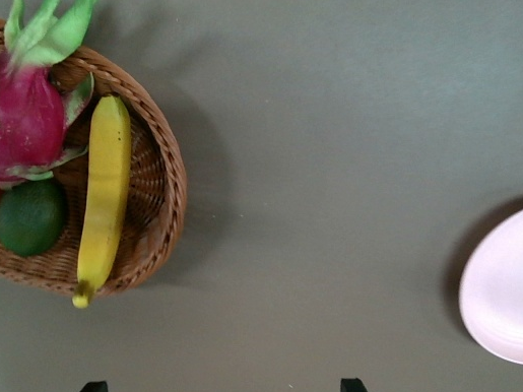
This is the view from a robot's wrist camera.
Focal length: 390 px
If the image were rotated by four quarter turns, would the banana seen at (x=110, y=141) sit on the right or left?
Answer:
left
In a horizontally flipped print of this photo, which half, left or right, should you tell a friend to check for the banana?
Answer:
right
